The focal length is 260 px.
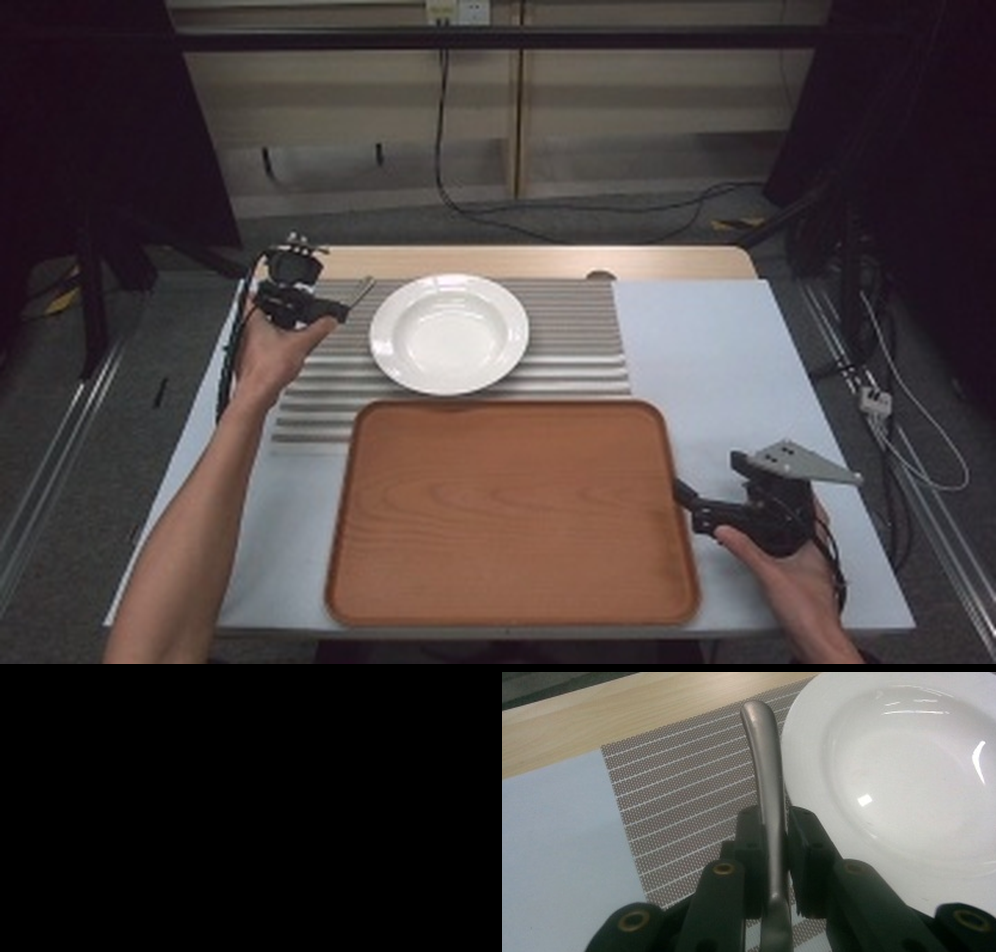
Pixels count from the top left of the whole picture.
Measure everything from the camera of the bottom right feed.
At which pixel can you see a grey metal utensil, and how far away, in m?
(765,769), 0.103 m

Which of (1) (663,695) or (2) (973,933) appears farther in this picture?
(1) (663,695)

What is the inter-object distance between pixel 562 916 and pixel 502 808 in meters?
0.094

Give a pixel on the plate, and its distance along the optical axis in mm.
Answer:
(904, 769), 202 mm

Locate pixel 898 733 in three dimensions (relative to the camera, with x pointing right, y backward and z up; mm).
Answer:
(123, -212, 64)

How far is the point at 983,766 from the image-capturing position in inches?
7.84

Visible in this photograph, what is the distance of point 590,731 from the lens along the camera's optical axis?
238 millimetres

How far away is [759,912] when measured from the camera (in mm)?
81

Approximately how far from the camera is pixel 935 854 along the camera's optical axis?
176 millimetres

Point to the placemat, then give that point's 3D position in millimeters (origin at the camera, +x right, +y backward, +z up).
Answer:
(677, 788), at (-54, -197, 18)

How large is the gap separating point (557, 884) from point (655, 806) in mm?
80

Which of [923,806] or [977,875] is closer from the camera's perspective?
[977,875]

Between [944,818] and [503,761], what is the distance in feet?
1.182

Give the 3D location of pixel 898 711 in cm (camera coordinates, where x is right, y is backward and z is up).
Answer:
(12.3, -21.1, 8.2)

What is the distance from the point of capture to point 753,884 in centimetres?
7.8

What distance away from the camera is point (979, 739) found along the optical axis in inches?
7.91

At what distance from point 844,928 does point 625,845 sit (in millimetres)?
159

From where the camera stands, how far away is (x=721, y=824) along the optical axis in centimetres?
18.8

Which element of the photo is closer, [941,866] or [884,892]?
[884,892]

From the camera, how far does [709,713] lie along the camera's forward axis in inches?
8.82
